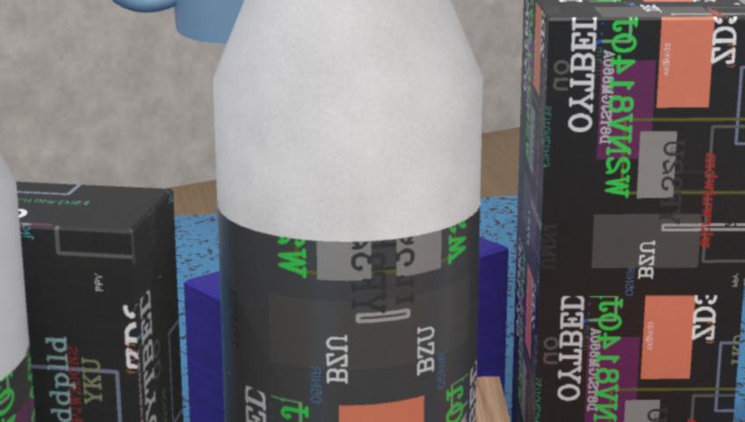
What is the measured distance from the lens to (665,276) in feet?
1.606

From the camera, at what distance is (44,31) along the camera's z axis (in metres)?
3.518

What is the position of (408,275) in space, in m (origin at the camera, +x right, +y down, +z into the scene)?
(0.010, 0.017, 0.399)

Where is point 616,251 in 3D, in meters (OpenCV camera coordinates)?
(0.080, 0.013, 0.486)

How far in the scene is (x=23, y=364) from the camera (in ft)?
1.045

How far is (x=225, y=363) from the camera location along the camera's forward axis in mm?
431

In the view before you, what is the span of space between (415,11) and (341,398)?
0.107 meters

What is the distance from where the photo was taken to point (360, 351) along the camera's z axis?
0.401 meters

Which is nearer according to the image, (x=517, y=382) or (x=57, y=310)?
(x=57, y=310)

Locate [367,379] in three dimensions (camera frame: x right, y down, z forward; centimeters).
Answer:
(-0.1, 4.6, 40.4)

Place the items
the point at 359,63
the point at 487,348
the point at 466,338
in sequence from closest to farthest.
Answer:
the point at 359,63 < the point at 466,338 < the point at 487,348

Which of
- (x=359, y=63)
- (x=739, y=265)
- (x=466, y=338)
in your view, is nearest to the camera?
(x=359, y=63)

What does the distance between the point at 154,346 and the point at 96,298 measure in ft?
0.085

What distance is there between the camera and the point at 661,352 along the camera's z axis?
498 millimetres

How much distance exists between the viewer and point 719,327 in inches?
19.50

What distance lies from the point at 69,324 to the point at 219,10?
0.292 meters

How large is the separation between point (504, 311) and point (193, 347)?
13.3 centimetres

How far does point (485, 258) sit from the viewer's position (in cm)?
60.6

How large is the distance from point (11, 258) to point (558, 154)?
217mm

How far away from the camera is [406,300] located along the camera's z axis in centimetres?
40.0

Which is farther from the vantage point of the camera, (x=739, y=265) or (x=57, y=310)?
(x=739, y=265)

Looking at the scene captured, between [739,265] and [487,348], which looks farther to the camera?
[487,348]
